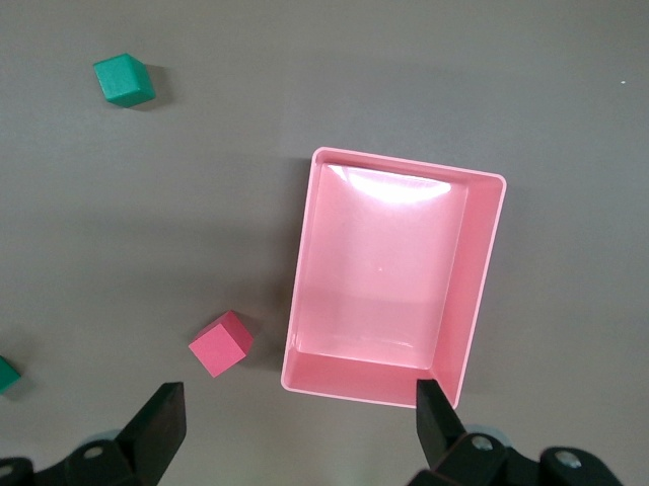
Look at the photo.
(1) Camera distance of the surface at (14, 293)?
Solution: approximately 60.5 cm
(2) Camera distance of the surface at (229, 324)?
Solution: approximately 57.1 cm
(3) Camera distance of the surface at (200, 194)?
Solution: approximately 58.0 cm
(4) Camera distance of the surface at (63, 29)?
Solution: approximately 54.3 cm
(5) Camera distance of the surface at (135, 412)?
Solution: approximately 63.7 cm
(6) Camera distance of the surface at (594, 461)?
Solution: approximately 9.4 cm
